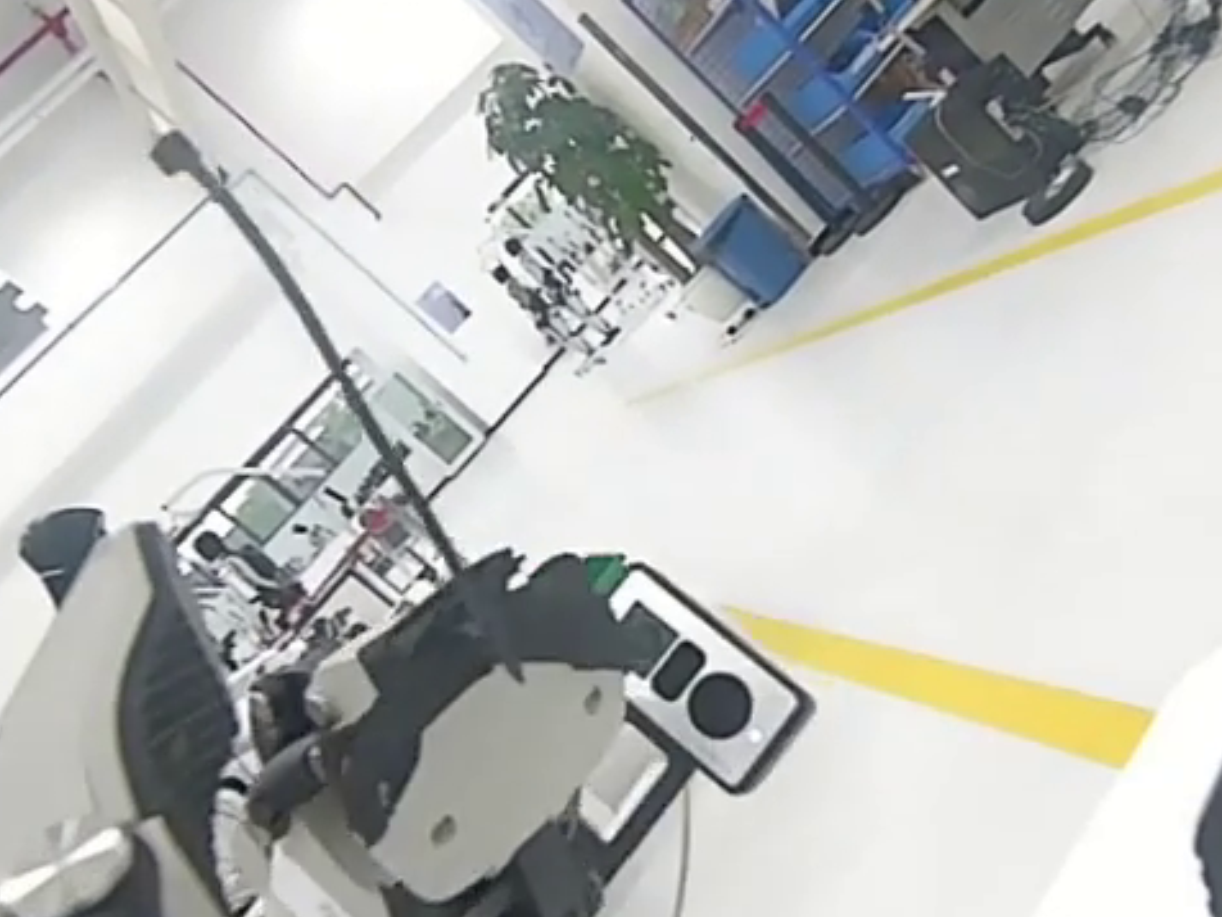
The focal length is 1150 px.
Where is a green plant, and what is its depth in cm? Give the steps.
Position in the image: (542, 116)
Endpoints: (486, 85), (681, 223)
Span in the image = √((681 - 486)² + (223 - 85)²) = 239 px
Real span ≈ 114.4 cm
Distance = focal length · real span / span in the image = 1150 · 114.4 / 239 = 550.5 cm
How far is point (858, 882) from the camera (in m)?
1.92
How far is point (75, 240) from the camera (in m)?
7.24
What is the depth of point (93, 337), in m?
7.21
